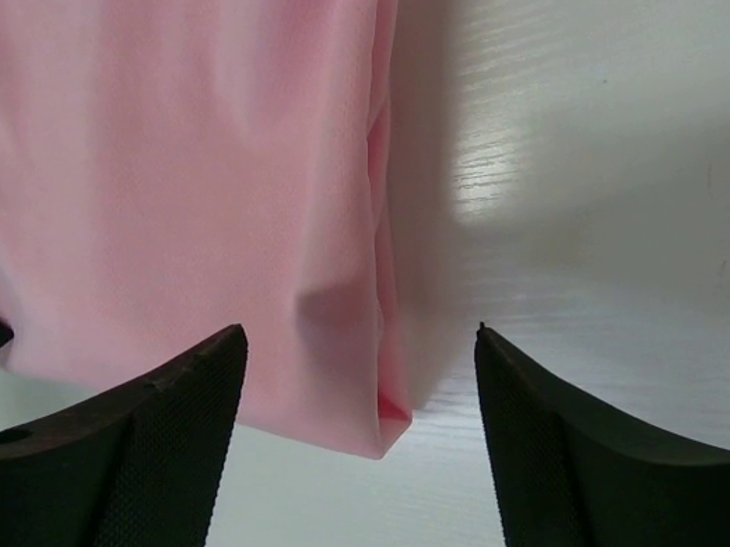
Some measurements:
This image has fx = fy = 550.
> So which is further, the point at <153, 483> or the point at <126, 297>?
The point at <126, 297>.
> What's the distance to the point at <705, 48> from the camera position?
Approximately 13.4 centimetres.
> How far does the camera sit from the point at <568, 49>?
Approximately 14.9 centimetres.
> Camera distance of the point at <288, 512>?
Approximately 25.0 centimetres.
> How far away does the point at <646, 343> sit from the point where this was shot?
Approximately 15.9 centimetres.
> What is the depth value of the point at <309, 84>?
Approximately 16.9 centimetres.
